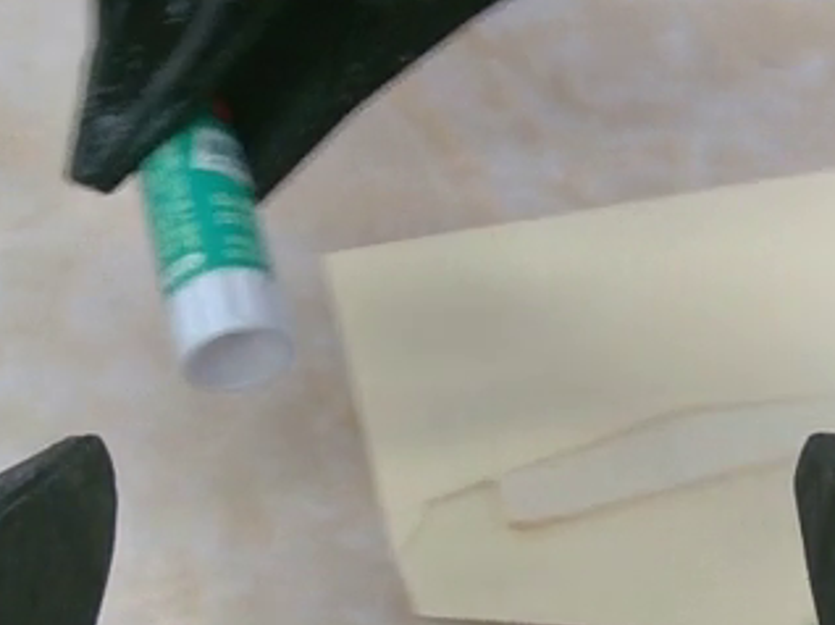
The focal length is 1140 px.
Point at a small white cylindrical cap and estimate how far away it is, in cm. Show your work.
Pixel: (227, 308)
Edge pixels: (217, 271), (246, 386)
Span in the image = √((246 − 217)² + (386 − 271)²) = 119 px
Physical span ≈ 2.0 cm
Distance from the camera = focal length × physical span / span in the image = 1140 × 2.0 / 119 = 19.2 cm
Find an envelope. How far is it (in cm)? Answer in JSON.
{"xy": [605, 355], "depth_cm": 40.3}
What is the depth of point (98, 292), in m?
0.377
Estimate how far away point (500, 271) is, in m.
0.408
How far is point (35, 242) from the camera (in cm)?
38.0
